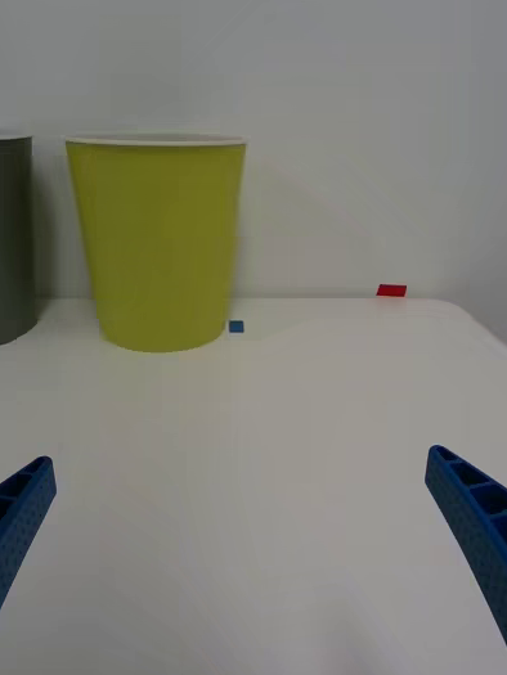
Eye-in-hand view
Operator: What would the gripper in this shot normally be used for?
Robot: It's used to grasp and move objects.
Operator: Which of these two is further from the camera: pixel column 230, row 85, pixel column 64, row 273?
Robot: pixel column 64, row 273
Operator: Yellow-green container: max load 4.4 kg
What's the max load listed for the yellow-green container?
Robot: Its max load is listed as 4.4 kg.
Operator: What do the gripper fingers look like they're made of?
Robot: Textured blue plastic or rubber
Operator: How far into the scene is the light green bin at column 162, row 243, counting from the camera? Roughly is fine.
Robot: approx. 51 cm
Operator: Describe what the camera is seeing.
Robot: A white surface with a yellow-green bin, part of a dark grey container at the left edge, small blue and red pieces near the back, and blue gripper fingers on both sides.
